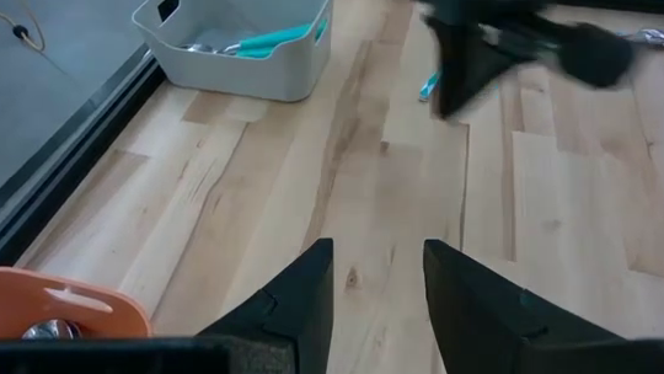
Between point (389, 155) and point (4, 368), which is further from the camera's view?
point (389, 155)

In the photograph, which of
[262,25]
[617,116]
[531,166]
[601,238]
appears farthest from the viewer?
[262,25]

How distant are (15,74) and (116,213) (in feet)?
7.01

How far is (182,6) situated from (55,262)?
0.32 m

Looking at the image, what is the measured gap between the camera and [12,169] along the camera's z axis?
5.173 ft

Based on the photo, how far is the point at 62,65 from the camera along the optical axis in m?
1.97

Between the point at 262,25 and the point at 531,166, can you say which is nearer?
the point at 531,166

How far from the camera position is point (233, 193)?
372mm

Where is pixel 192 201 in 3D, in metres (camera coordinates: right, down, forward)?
(-0.128, 0.013, 0.368)

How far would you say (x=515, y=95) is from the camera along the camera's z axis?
0.44 meters

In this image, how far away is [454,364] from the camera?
0.273 feet

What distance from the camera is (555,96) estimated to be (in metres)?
0.44

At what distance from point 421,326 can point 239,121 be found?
0.28m

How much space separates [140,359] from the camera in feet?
0.12

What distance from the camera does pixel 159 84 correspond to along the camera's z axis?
0.47 meters

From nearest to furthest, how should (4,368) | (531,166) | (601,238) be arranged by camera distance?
(4,368) → (601,238) → (531,166)

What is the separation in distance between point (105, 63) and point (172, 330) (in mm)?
2081

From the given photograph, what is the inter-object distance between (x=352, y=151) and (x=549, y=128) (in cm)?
20.9

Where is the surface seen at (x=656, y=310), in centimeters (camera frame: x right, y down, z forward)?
(24.4, 9.3, 28.9)

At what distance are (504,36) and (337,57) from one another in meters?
0.27

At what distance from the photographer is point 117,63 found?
6.477 ft

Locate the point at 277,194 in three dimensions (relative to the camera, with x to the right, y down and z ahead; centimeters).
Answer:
(-5.0, 0.7, 36.9)

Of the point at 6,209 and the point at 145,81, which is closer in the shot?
the point at 6,209
